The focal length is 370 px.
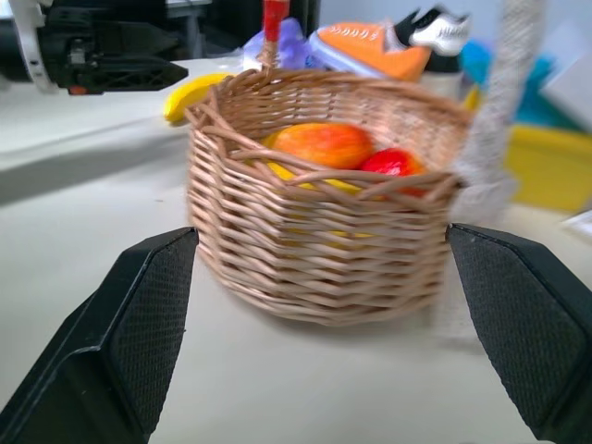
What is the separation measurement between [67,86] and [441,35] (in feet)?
1.60

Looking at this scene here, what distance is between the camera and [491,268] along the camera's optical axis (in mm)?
81

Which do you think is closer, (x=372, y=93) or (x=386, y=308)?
(x=386, y=308)

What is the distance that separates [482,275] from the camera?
0.09 m

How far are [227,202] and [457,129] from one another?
0.648ft

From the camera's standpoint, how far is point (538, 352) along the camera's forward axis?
0.215ft

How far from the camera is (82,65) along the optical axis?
0.28 m

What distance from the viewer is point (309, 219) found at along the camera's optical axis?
0.18m

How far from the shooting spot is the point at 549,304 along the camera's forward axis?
63 mm

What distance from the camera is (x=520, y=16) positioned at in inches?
5.49

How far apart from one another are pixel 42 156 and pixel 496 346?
43.0 cm

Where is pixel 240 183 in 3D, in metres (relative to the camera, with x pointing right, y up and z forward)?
(-0.025, 0.018, 0.181)

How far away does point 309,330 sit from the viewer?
22.1 cm

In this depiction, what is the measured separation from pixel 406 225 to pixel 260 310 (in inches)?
4.22

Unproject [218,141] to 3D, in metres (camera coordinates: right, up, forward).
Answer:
(-0.038, 0.041, 0.189)

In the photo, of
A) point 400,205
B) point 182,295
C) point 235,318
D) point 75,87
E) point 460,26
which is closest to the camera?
point 182,295

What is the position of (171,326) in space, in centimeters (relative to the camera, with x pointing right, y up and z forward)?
(-2.6, -2.3, 8.0)

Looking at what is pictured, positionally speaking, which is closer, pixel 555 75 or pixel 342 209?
pixel 342 209

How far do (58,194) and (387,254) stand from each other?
0.29 metres

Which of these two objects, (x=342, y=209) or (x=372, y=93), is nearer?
(x=342, y=209)

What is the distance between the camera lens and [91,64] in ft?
0.92

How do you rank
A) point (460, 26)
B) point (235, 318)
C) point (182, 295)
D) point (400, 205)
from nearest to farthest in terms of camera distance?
point (182, 295) → point (400, 205) → point (235, 318) → point (460, 26)

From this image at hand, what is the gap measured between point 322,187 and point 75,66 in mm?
236
